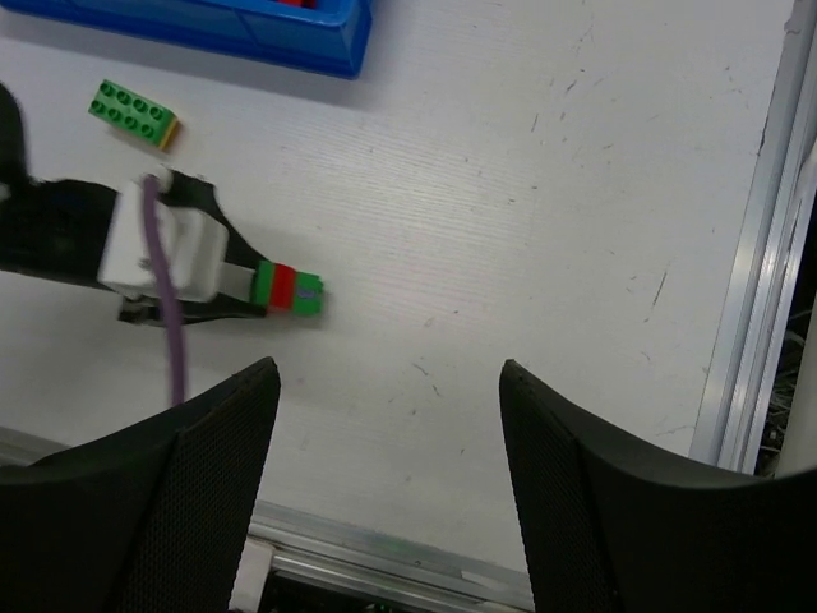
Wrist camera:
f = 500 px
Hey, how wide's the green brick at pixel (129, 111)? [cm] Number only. 3.2
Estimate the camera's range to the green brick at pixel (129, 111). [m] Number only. 0.412
